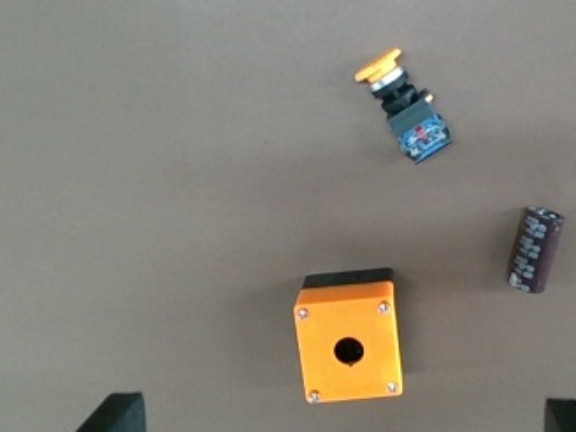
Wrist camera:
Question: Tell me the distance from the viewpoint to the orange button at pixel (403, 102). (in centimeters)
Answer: Depth: 47.5 centimeters.

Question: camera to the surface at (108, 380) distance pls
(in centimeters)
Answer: Its depth is about 60.3 centimeters.

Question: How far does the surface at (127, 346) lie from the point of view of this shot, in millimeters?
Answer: It's 592 millimeters away.

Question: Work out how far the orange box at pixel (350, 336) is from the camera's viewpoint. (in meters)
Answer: About 0.494 meters from the camera.

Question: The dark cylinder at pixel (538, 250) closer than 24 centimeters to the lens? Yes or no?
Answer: no

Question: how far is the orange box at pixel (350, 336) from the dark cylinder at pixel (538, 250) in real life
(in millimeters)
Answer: They're about 153 millimeters apart.

